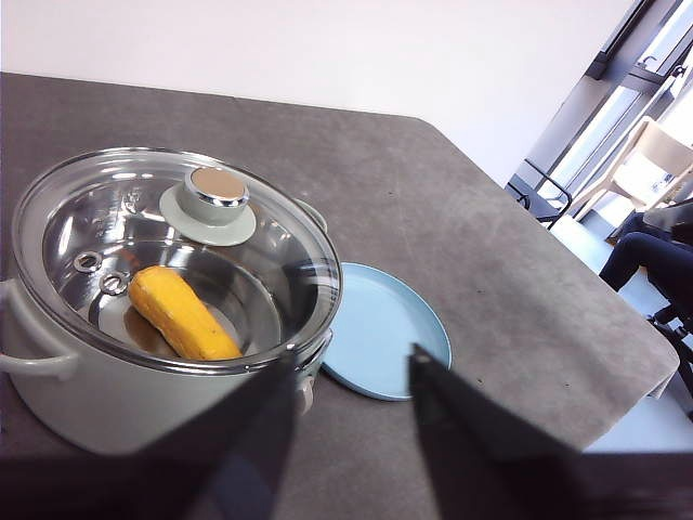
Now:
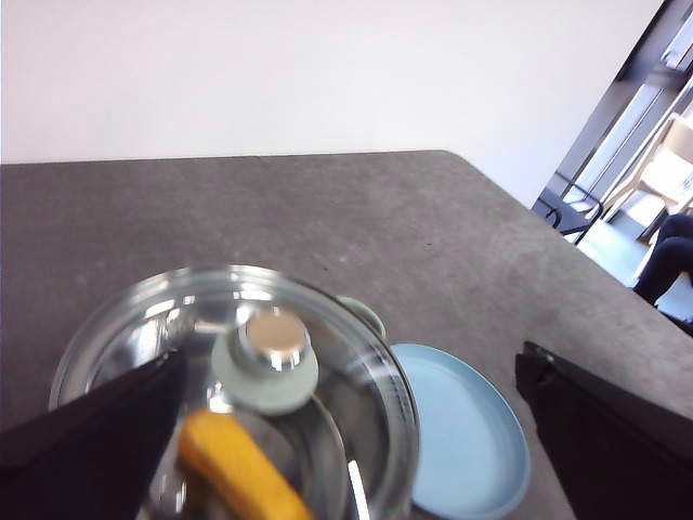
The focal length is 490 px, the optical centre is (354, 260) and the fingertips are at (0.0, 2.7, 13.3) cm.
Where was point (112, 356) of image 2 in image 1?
[74, 207]
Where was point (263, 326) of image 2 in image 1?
[207, 176]
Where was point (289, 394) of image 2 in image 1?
[227, 236]
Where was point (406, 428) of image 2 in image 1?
[331, 291]
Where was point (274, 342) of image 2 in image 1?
[217, 192]
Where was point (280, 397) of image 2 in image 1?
[218, 236]
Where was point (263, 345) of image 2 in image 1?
[207, 191]
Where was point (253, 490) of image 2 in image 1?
[191, 325]
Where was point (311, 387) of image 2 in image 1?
[247, 237]
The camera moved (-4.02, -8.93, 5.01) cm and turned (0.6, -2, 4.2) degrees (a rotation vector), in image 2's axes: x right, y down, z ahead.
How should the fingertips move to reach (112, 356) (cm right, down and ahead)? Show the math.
Same point in image 1: (74, 207)
Lens distortion: small
Corrected for the turn = (74, 207) rotated by (-0.6, 2, -4.2) degrees = (94, 233)
Parallax in y = 233 - 356 = -123 px
Pixels from centre = 233 - 260 = -27 px
Depth = (focal length * move down - pixels from centre * move ahead) / parallax = (490 * (-8.93) - (-27) * 5.01) / (-123) = (-4375.7 - (-135.27)) / (-123) = -4240.43 / (-123) = 34.5 cm
Right of the camera ≈ -16.9 cm
Down from the camera ≈ 6.7 cm
Offset = (right, down, depth) - fingertips = (-16.9, 6.7, 34.5) - (0.0, 2.7, 13.3) = (-16.9, 4.0, 21.2) cm
Would closing now pinch that exact spot? no
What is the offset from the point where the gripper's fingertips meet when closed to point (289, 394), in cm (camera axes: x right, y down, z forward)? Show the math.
Same point in image 1: (227, 236)
Lens distortion: small
Corrected for the turn = (227, 236) rotated by (-0.6, 2, -4.2) degrees = (244, 250)
Parallax in y = 250 - 394 = -144 px
Pixels from centre = 250 - 260 = -10 px
Depth = (focal length * move down - pixels from centre * move ahead) / parallax = (490 * (-8.93) - (-10) * 5.01) / (-144) = (-4375.7 - (-50.1)) / (-144) = -4325.6 / (-144) = 30.0 cm
Right of the camera = (x - centre x) * depth / focal length = (289 - 354) * 30.0 / 490 = -4.0 cm
Down from the camera = (y - centre y) * depth / focal length = (394 - 260) * 30.0 / 490 = 8.2 cm
Offset = (right, down, depth) - fingertips = (-4.0, 8.2, 30.0) - (0.0, 2.7, 13.3) = (-4.0, 5.5, 16.7) cm
Would closing now pinch that exact spot? no
